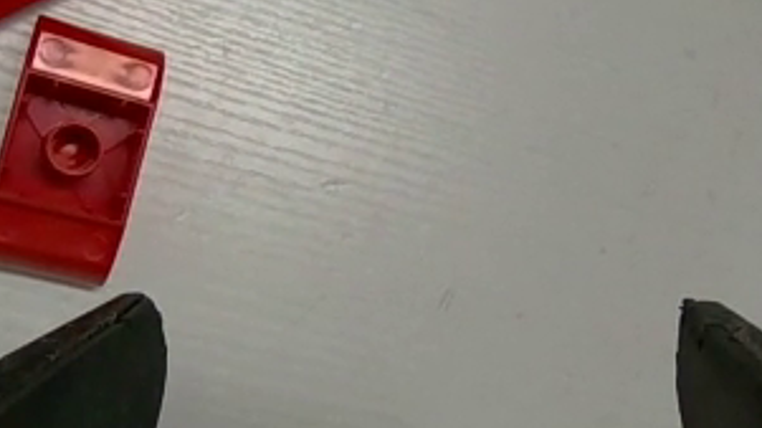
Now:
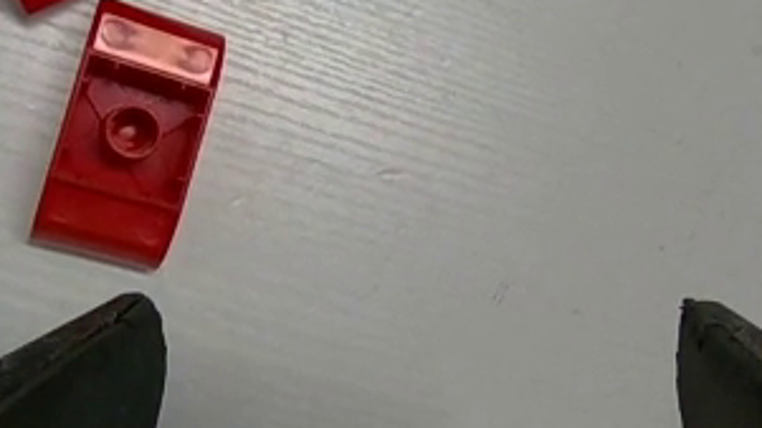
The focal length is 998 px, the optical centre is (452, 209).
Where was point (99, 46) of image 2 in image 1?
[38, 65]
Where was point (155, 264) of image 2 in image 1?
[100, 280]
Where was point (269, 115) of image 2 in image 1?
[211, 129]
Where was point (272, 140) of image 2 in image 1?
[214, 154]
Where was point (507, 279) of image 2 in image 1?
[452, 286]
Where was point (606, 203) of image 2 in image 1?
[547, 208]
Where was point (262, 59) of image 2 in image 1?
[202, 74]
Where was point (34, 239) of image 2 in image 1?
out of view
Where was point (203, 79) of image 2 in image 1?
[144, 95]
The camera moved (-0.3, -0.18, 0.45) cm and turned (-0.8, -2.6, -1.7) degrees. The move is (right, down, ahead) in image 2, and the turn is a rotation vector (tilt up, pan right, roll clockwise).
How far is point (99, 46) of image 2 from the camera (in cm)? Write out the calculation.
In image 1: (38, 65)
Lens distortion: small
With the camera's turn undone = (38, 65) rotated by (0.8, 2.6, 1.7) degrees = (94, 42)
Parallax in x = 94 − 99 = -5 px, too small to triangulate
Estimated depth ≈ 23.3 cm
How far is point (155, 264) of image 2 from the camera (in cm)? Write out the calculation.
In image 1: (100, 280)
Lens distortion: small
With the camera's turn undone = (100, 280) rotated by (0.8, 2.6, 1.7) degrees = (149, 255)
Parallax in y = 255 − 264 = -9 px, too small to triangulate
Estimated depth ≈ 24.8 cm
